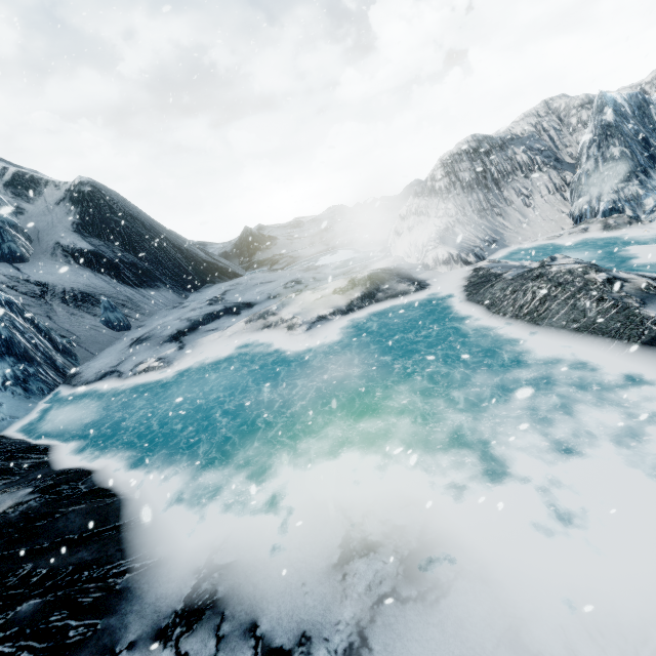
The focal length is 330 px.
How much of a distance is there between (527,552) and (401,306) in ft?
28.8

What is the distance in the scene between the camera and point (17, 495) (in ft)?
20.4

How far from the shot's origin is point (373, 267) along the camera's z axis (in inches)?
705

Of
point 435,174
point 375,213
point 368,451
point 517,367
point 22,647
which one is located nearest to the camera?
point 22,647

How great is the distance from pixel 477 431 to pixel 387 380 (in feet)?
8.20

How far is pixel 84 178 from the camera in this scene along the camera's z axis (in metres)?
25.4

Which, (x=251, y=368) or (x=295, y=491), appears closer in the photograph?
(x=295, y=491)

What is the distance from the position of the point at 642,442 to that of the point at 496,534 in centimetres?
260

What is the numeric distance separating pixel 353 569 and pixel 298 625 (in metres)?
0.78

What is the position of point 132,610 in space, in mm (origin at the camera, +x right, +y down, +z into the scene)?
(-2393, 3461, 4020)

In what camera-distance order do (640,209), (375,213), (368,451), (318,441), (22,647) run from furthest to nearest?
(375,213), (640,209), (318,441), (368,451), (22,647)

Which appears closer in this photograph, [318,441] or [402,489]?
[402,489]

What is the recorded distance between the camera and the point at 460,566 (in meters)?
3.68

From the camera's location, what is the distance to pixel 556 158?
17469mm

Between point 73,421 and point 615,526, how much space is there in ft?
44.7

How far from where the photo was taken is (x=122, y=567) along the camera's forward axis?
466cm

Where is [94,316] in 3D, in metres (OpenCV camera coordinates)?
(-13.27, -0.67, 18.67)

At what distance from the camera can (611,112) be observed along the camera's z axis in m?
15.3

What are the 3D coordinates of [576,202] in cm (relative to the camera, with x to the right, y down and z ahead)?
(1153, -583, 1522)

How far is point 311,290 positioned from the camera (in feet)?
50.3

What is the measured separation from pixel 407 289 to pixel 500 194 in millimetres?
8858

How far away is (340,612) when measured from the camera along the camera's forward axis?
3463 millimetres

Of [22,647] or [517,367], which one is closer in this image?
[22,647]
